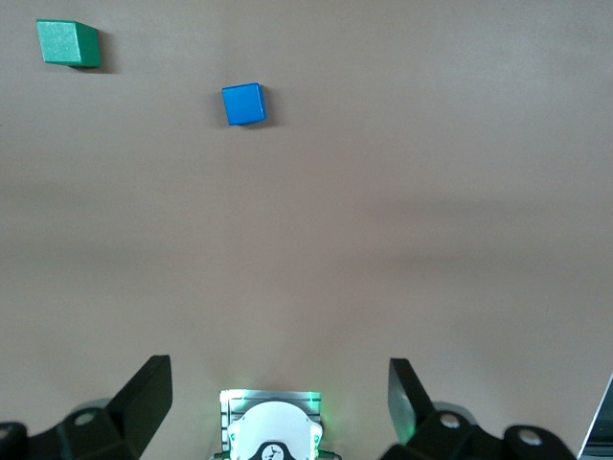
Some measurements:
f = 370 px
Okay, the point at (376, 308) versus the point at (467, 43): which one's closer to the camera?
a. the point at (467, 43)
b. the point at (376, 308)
a

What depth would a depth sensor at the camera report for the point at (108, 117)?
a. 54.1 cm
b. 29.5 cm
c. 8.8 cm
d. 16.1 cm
a

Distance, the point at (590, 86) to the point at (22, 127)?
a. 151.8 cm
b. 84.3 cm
b

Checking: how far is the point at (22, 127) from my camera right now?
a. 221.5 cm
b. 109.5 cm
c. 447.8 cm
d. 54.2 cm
d

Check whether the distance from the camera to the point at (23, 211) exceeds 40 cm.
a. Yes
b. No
a

